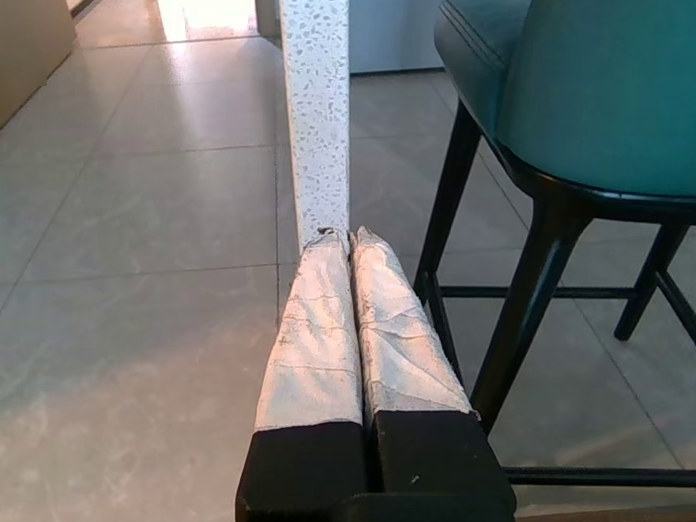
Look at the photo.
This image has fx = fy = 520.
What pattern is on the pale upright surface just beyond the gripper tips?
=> It is white with scattered grey speckles, like terrazzo.
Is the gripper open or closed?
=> Closed, or very nearly so.
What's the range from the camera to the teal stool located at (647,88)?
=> about 31.3 cm
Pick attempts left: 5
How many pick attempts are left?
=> There are 5 pick attempts left.
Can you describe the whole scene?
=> The camera looks down past a gripper toward a floor of large grey tiles. A teal seat with a dark frame and legs stands on the right, and a pale speckled edge rises just beyond the gripper tips. Bright light reflects off the floor near the top left.
